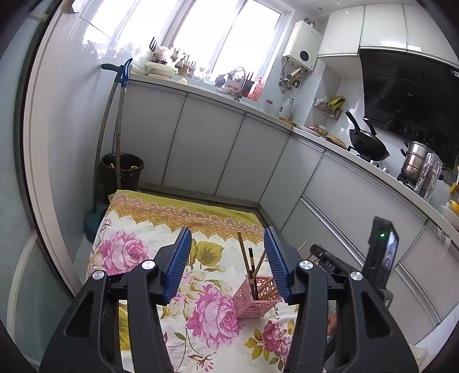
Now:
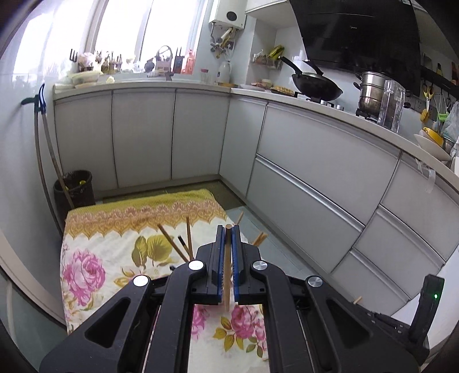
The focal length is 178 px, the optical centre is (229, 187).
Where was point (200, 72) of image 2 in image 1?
[265, 102]
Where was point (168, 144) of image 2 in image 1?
[223, 161]
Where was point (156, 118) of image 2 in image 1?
[220, 134]
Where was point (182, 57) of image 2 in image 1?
[252, 83]
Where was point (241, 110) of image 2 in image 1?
[297, 151]
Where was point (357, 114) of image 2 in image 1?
[398, 179]
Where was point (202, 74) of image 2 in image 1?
[266, 104]
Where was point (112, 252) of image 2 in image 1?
[161, 244]
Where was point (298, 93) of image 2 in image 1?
[351, 148]
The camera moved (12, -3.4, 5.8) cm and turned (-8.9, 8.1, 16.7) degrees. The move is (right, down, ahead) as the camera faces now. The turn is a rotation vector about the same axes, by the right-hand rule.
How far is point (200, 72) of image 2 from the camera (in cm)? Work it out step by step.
In image 1: (265, 102)
Lens distortion: too large to triangulate
Depth by eye ≈ 141.1 cm
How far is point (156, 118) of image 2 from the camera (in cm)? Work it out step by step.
In image 1: (220, 134)
Lens distortion: too large to triangulate
Depth by eye ≈ 98.0 cm
